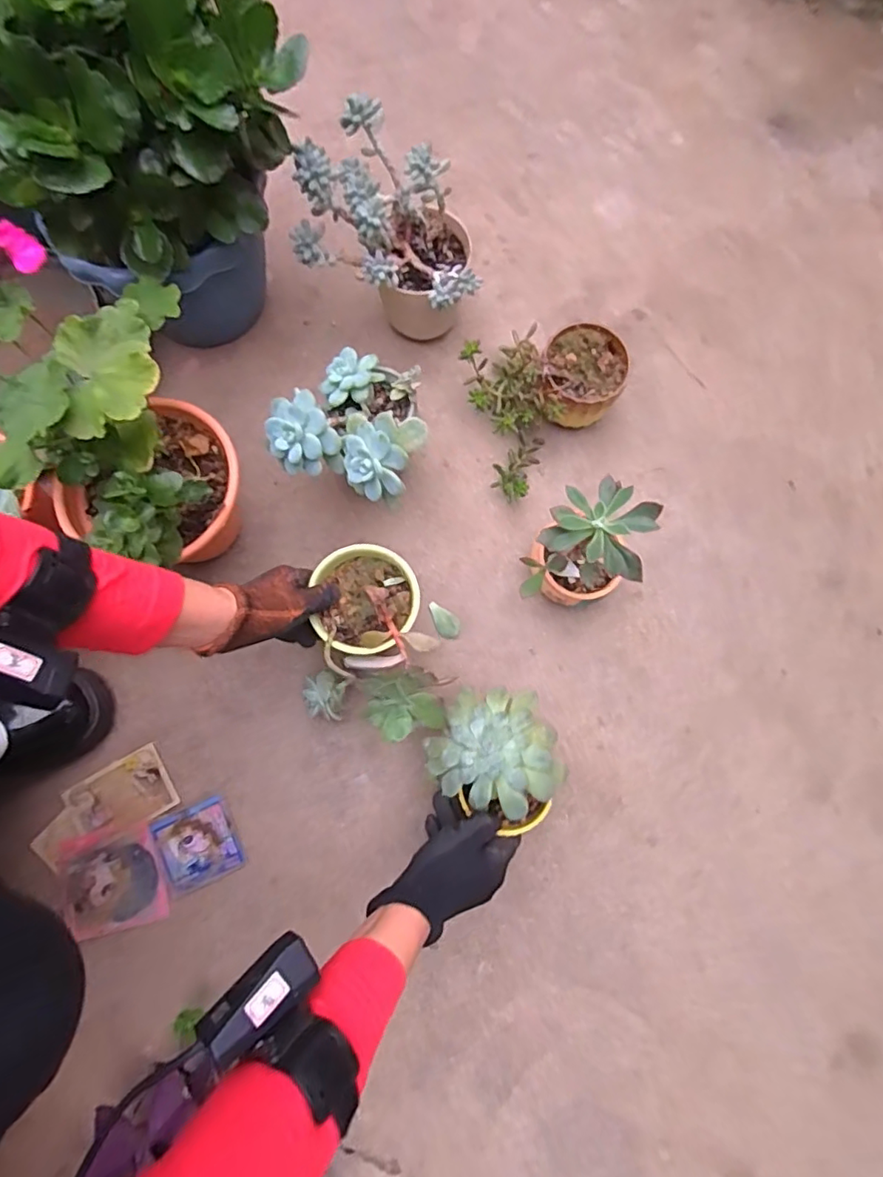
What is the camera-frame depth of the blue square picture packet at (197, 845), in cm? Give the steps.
Edges: (160, 859), (236, 831)
Actual size parallel to the image plane ≈ 8.6 cm
Size in pixels = sqrt((236 - 160)^2 + (859 - 831)^2) = 81 px
Focal length ≈ 550 px
Depth = focal length * actual size / size in pixels = 550 * 8.6 / 81 = 58.4 cm
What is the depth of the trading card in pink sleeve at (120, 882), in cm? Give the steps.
Edges: (63, 906), (165, 878)
Actual size parallel to the image plane ≈ 11.1 cm
Size in pixels = sqrt((165 - 63)^2 + (906 - 878)^2) = 106 px
Depth = focal length * actual size / size in pixels = 550 * 11.1 / 106 = 57.6 cm
